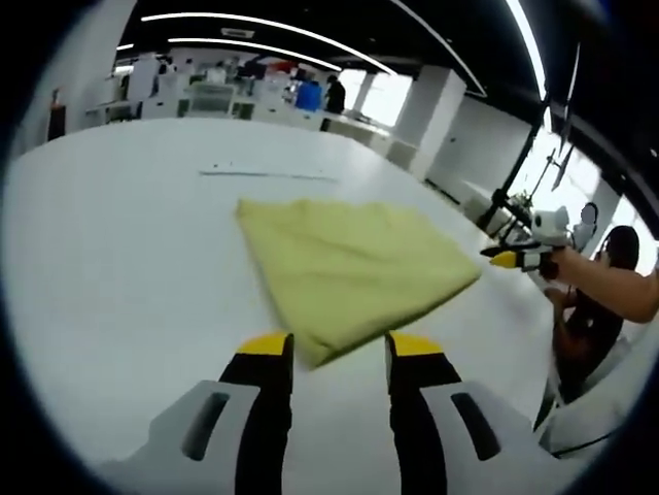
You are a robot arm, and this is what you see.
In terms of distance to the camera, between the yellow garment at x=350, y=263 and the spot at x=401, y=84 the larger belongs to the spot at x=401, y=84.
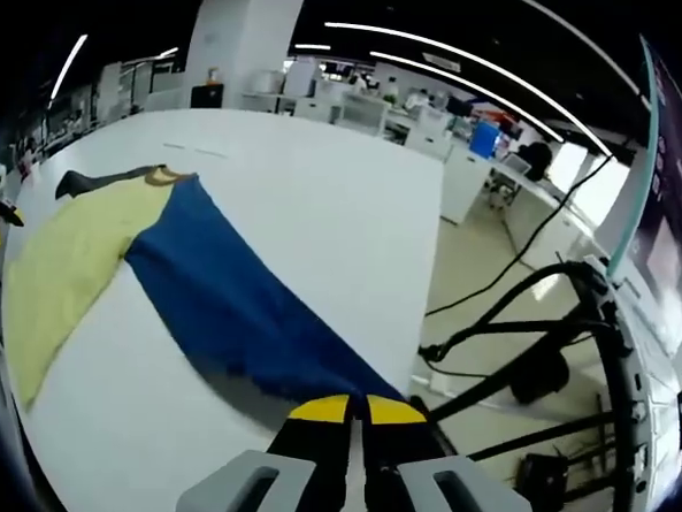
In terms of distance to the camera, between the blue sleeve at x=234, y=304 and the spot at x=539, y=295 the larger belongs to the spot at x=539, y=295.
